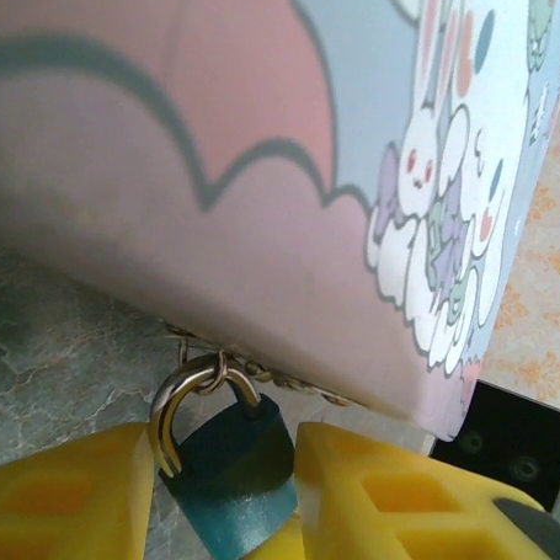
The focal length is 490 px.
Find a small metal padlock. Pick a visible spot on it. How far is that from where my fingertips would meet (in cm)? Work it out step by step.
Where the fingertips would meet: at (224, 445), depth ≈ 9.4 cm
Small metal padlock: at (228, 474), depth ≈ 8.7 cm
Forward = object depth − fingertip depth = 8.7 − 9.4 = -0.7 cm
Right of the fingertips ≈ 0.1 cm
Down from the fingertips ≈ 0.3 cm
Distance = √(forward² + right² + down²) = √((-0.7)² + 0.1² + 0.3²) = 0.8 cm
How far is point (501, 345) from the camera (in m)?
0.601
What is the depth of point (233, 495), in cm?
8.8
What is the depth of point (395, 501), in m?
0.072
